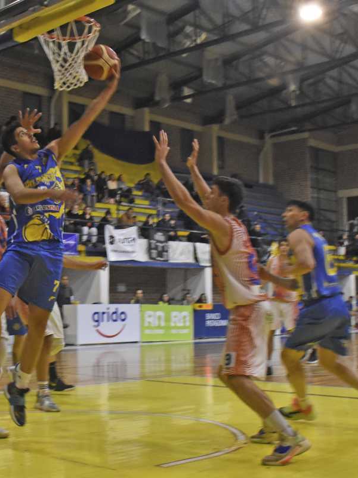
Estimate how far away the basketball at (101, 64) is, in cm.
510.9
